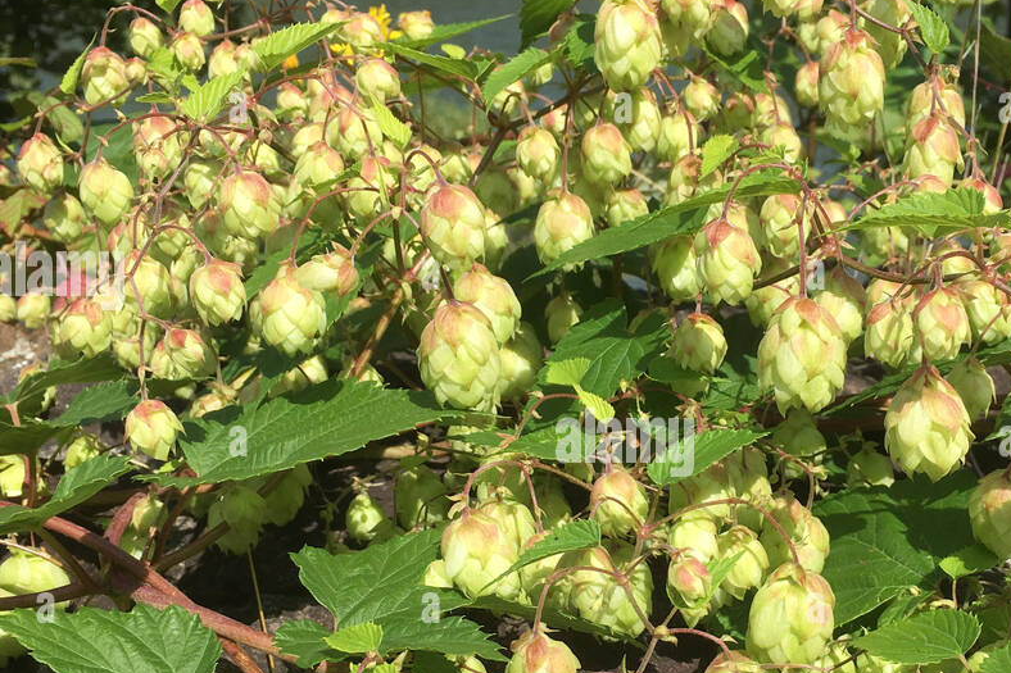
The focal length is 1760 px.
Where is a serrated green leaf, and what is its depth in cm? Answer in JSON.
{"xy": [295, 430], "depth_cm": 55.7}
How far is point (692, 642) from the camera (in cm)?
59.0
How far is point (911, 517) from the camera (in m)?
0.56
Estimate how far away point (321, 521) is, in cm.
64.9
